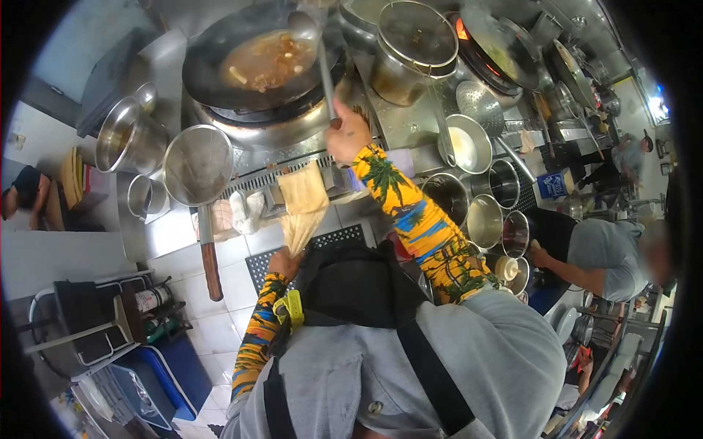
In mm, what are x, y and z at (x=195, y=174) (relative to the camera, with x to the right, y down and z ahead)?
(-452, -147, 579)

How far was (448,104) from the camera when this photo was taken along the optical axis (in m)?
0.653

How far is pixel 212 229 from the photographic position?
51.9 cm

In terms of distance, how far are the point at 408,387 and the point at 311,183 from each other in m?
0.502

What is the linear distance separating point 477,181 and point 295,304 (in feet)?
2.247

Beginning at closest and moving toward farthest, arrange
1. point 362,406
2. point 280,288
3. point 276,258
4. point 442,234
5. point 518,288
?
point 362,406
point 442,234
point 280,288
point 276,258
point 518,288

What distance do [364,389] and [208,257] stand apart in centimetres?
47.7

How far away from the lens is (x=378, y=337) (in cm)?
21.2

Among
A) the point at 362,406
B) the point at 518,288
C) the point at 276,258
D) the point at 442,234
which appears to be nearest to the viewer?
the point at 362,406

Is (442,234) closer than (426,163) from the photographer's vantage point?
Yes

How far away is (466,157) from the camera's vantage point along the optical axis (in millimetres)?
600

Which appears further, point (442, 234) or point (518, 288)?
point (518, 288)

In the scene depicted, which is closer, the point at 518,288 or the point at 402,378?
the point at 402,378

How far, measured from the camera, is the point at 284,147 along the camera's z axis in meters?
0.645

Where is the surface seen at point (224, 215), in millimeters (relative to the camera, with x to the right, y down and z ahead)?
(-312, -18, 548)

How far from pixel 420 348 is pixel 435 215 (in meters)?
0.212

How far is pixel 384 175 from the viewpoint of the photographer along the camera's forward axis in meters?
0.327

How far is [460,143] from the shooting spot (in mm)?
609

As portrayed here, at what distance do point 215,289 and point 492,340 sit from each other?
528 millimetres

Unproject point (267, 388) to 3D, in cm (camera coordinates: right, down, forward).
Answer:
(-8.0, 18.3, 18.5)

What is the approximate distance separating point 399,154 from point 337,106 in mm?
285

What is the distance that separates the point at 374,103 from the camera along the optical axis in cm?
63.7

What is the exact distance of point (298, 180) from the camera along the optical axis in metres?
0.567
